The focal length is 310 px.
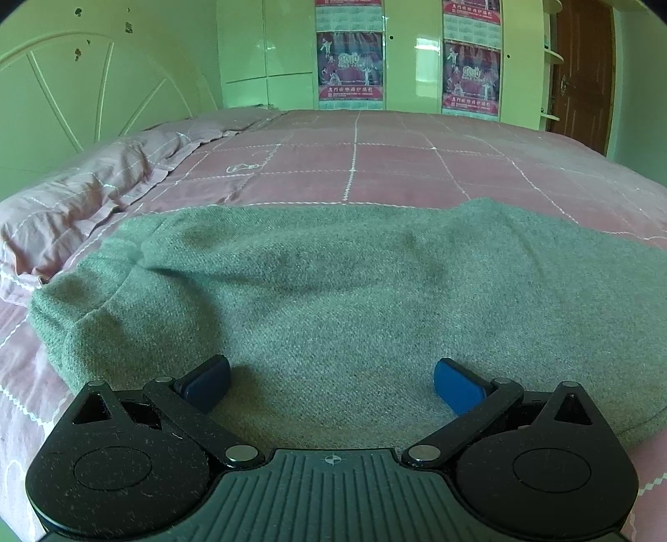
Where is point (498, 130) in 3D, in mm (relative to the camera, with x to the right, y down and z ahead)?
(569, -548, 870)

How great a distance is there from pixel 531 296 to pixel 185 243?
219 millimetres

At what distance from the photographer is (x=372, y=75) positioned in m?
1.527

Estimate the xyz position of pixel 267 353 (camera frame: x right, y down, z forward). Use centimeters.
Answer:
(-3.2, 3.1, 14.9)

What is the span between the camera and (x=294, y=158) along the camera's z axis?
498 mm

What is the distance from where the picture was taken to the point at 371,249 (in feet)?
0.679

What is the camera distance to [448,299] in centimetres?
17.2

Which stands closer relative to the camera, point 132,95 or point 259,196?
point 259,196

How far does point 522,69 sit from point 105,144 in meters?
2.212

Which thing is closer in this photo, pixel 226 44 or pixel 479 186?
pixel 479 186

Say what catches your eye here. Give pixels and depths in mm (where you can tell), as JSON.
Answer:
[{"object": "white headboard", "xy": [83, 104]}, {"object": "brown door", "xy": [583, 67]}, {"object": "rumpled pink pillow", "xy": [83, 196], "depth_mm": 343}, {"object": "pink bedspread", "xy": [375, 167], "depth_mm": 447}]

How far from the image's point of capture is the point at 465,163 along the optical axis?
1.559ft

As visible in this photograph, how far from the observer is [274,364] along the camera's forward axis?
145 millimetres

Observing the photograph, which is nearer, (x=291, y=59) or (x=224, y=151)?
(x=224, y=151)

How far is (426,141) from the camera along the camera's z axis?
58.5cm

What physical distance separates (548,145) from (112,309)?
1.136 metres

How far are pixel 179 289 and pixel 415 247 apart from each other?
6.19 inches

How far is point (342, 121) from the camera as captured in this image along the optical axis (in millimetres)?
864
